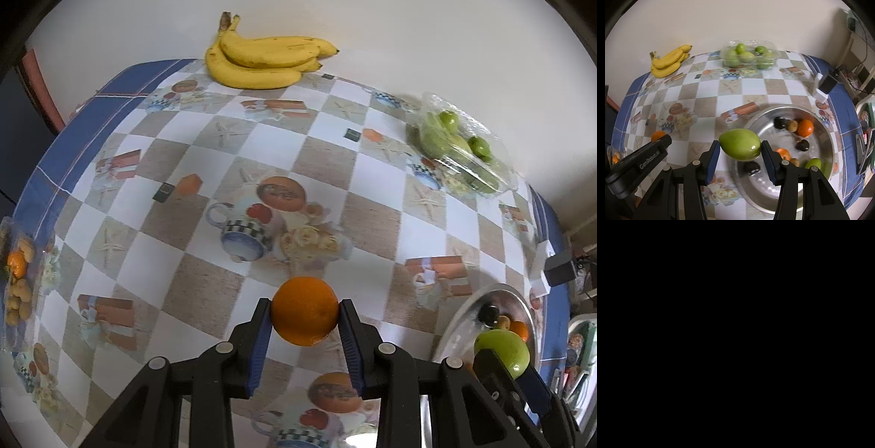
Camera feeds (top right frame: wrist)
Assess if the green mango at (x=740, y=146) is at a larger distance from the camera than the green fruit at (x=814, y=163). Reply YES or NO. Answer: NO
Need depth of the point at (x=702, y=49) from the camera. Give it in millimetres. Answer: about 376 millimetres
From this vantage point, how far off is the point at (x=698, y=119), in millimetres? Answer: about 250 millimetres
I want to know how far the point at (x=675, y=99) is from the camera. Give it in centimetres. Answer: about 28.5 centimetres
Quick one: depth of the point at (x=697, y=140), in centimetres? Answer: about 22.7 centimetres
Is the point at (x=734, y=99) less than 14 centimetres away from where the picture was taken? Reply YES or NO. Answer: NO
